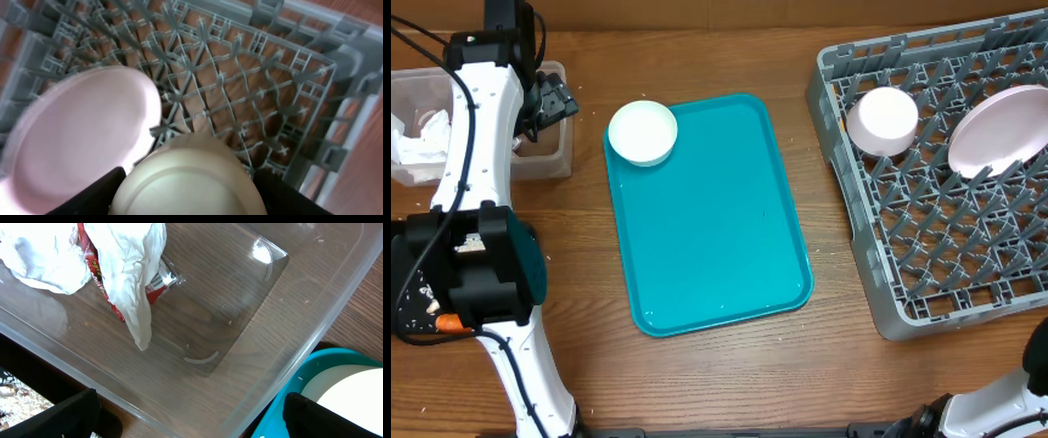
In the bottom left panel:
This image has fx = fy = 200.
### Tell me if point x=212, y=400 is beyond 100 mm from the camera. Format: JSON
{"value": true}

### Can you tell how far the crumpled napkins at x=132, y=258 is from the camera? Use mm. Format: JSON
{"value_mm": 168}

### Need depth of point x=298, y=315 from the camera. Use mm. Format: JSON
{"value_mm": 207}

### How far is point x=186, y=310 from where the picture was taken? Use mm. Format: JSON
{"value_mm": 213}

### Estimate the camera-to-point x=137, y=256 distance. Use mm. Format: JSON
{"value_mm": 169}

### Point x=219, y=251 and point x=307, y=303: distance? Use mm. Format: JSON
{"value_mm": 109}

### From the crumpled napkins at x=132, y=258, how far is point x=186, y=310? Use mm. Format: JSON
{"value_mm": 76}

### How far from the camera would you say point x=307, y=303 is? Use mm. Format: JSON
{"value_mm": 205}

